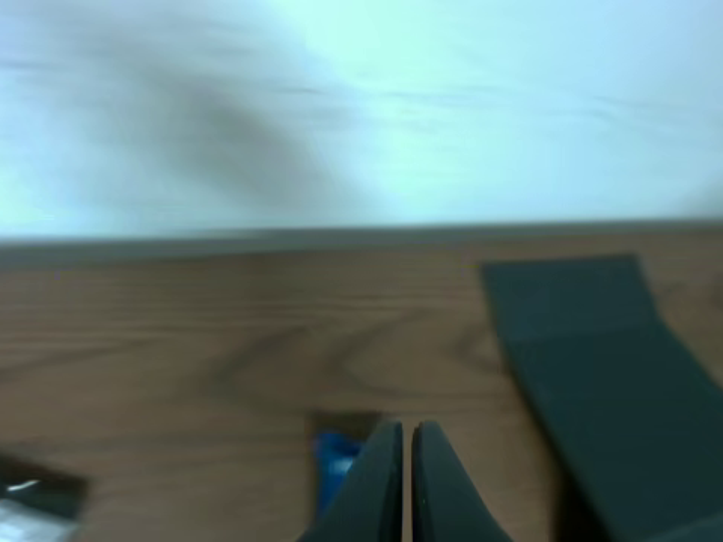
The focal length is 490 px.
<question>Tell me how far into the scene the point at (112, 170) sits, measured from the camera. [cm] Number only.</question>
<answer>33.0</answer>
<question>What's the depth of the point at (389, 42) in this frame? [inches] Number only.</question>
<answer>10.8</answer>
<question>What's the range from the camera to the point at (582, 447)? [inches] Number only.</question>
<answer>13.9</answer>
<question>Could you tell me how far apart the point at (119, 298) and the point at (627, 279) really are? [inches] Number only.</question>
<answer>18.6</answer>
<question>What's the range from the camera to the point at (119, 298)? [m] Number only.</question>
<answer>0.373</answer>
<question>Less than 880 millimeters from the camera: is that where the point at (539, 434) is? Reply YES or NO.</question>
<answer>YES</answer>
